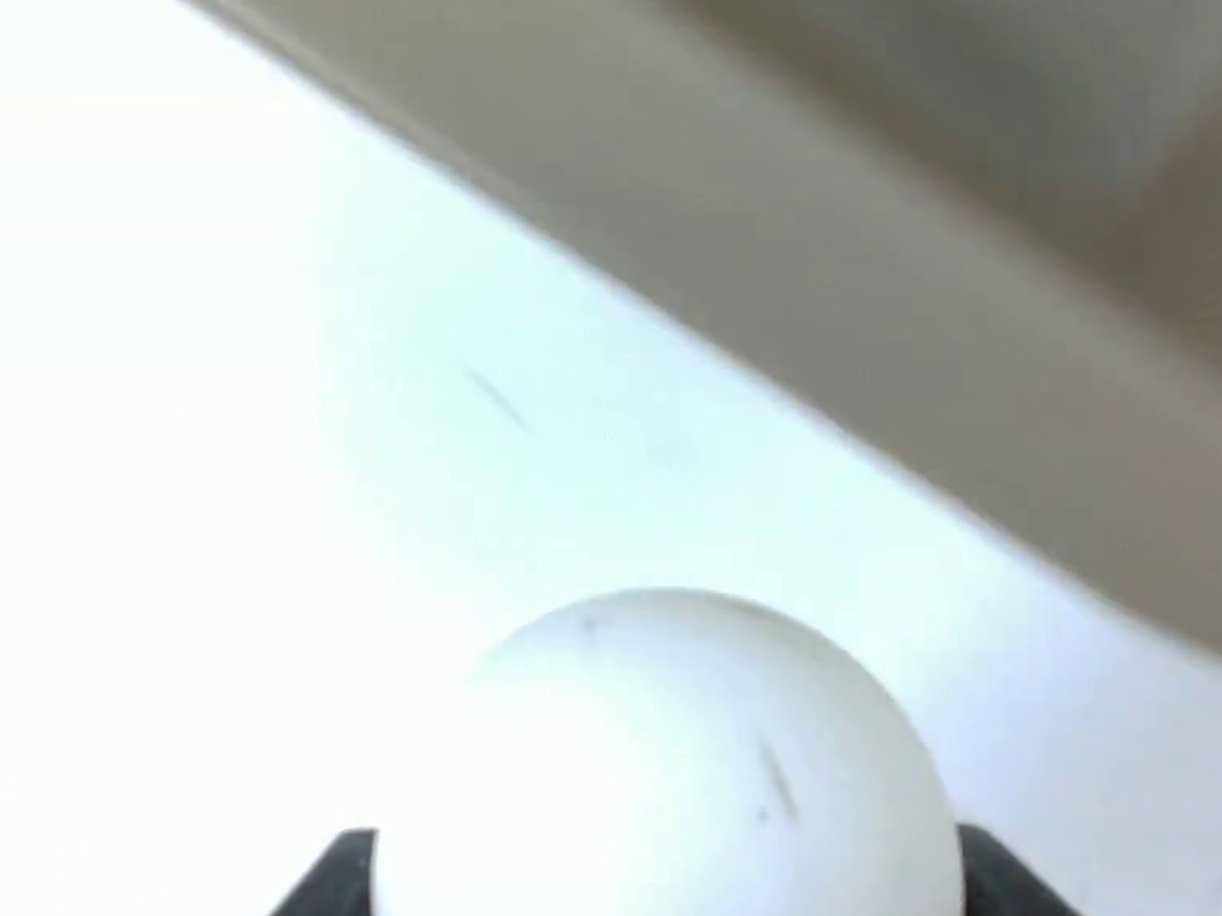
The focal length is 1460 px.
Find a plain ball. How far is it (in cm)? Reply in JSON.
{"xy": [665, 878], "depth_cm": 8.6}
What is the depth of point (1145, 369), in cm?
16.8
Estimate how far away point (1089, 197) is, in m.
0.168
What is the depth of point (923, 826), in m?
0.094
